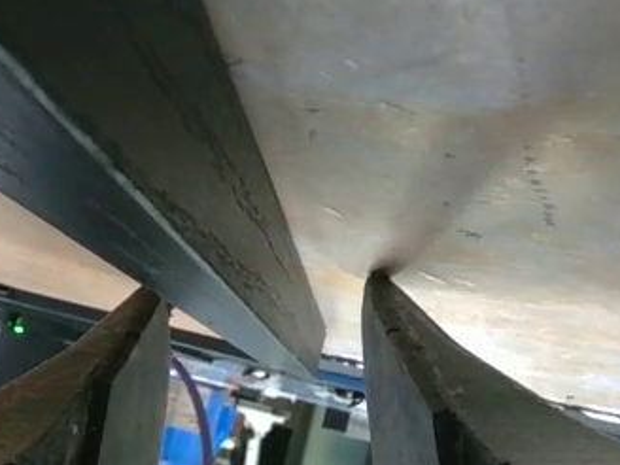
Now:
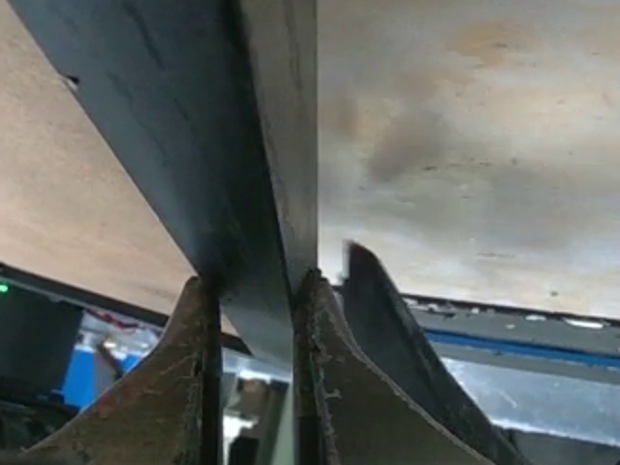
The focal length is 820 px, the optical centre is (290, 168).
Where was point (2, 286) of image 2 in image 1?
[17, 322]
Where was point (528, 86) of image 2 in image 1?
[520, 288]
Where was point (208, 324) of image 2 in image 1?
on the gripper
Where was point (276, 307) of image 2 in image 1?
on the gripper
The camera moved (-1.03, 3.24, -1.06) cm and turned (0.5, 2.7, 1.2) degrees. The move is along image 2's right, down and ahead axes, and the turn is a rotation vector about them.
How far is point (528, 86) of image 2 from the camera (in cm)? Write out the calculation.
Same point in image 1: (520, 288)
Lens distortion: small
With the camera's turn undone = (520, 288) rotated by (-0.5, -2.7, -1.2) degrees = (482, 289)
Shift in y = 289 - 86 = 203 px
Pixels from centre = 289 - 168 = 121 px
Depth = (focal length × move down - pixels from centre × move ahead) / shift = (820 × 3.24 - 121 × (-1.06)) / 203 = (2656.8 - (-128.26)) / 203 = 2785.06 / 203 = 13.7 cm
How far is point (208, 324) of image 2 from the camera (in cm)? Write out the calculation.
Same point in image 1: it moves with the camera, so can't triangulate
Depth by eye ≈ 11.2 cm
